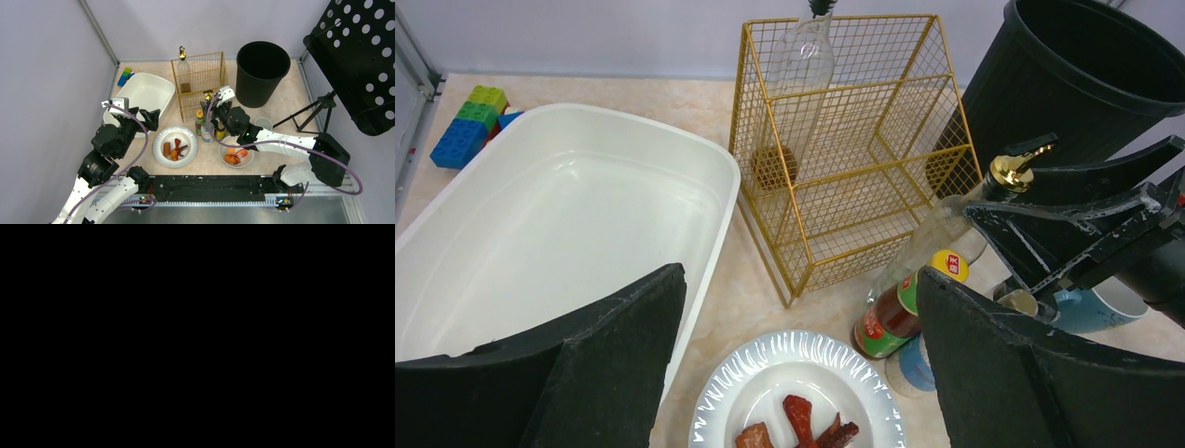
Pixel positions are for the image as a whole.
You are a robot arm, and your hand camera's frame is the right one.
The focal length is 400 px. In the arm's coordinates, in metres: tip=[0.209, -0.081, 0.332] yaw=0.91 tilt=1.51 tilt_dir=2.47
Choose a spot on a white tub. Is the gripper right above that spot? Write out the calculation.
White tub: at (564, 215)
Where the gripper would land: (733, 425)
Gap right in the image ≈ -0.230 m
Gap up in the image ≈ 0.227 m
Image right, in the arm's axes = (cos(yaw), sin(yaw)) = (cos(0.91), sin(0.91)) = (0.614, 0.790)
Image up, in the arm's axes = (-sin(yaw), cos(yaw)) = (-0.790, 0.614)
Move = gap right · image right + gap up · image up = -0.230 · (0.614, 0.790) + 0.227 · (-0.790, 0.614) = (-0.321, -0.042) m
Goal = tip + move = (0.209, -0.081) + (-0.321, -0.042) = (-0.112, -0.123) m
Length of the move = √((-0.321)² + (-0.042)²) = 0.324 m
Lined up (within 0.02 m)? 0.324 ≥ 0.02, so no
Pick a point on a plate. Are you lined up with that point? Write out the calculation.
Plate: at (795, 388)
Where the gripper would land: (733, 425)
Gap right in the image ≈ 0.064 m
Gap up in the image ≈ 0.042 m
Image right, in the arm's axes = (cos(yaw), sin(yaw)) = (cos(0.91), sin(0.91)) = (0.614, 0.790)
Image up, in the arm's axes = (-sin(yaw), cos(yaw)) = (-0.790, 0.614)
Move = gap right · image right + gap up · image up = 0.064 · (0.614, 0.790) + 0.042 · (-0.790, 0.614) = (0.006, 0.076) m
Goal = tip + move = (0.209, -0.081) + (0.006, 0.076) = (0.215, -0.005) m
Length of the move = √(0.006² + 0.076²) = 0.076 m
Lined up (within 0.02 m)? 0.076 ≥ 0.02, so no
